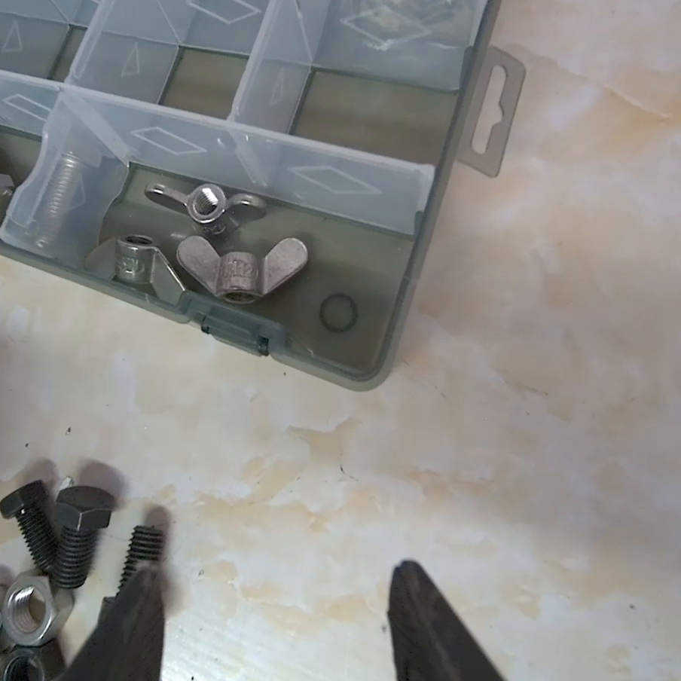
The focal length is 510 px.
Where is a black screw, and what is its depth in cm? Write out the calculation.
Pixel: (21, 505)
Edge pixels: (16, 489), (57, 550)
Span in the image = sqrt((57 - 16)^2 + (550 - 489)^2) = 73 px
Actual span: about 2.9 cm
Depth = focal length * actual span / span in the image = 510 * 2.9 / 73 = 20.3 cm
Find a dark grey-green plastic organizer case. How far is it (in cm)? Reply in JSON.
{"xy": [237, 32], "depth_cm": 23.4}
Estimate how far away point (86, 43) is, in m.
0.203
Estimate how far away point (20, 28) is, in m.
0.255
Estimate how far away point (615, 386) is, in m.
0.182
